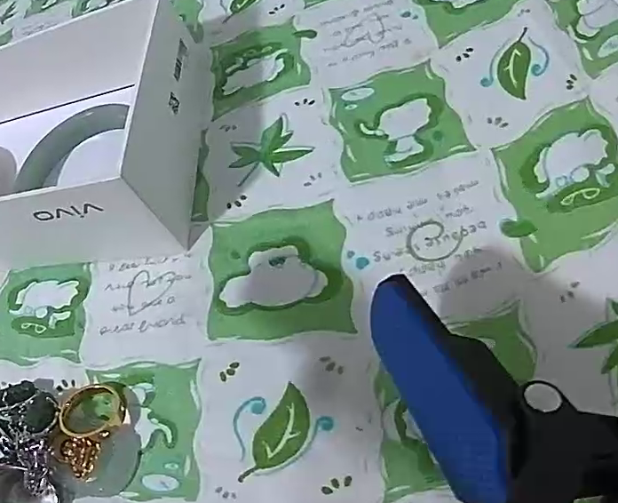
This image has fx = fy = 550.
camera range to the loose jewelry located at (x=51, y=437) (centimetres): 15
the tablecloth located at (x=418, y=115) z distance from camera (centimetres): 18
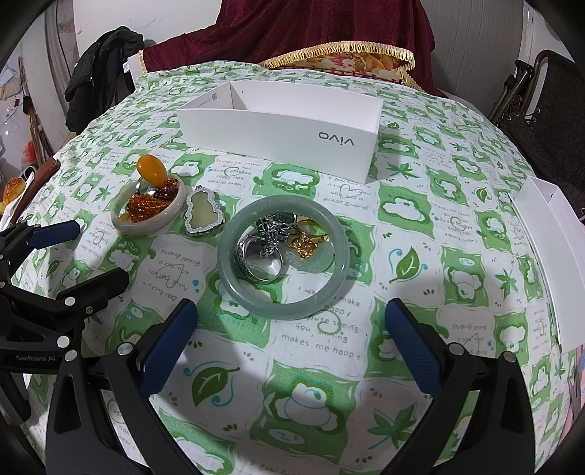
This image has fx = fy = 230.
camera range to the worktop located at (x=457, y=227) (centimetres): 14
the amber stone located at (x=153, y=172) z distance from camera (centimetres): 14
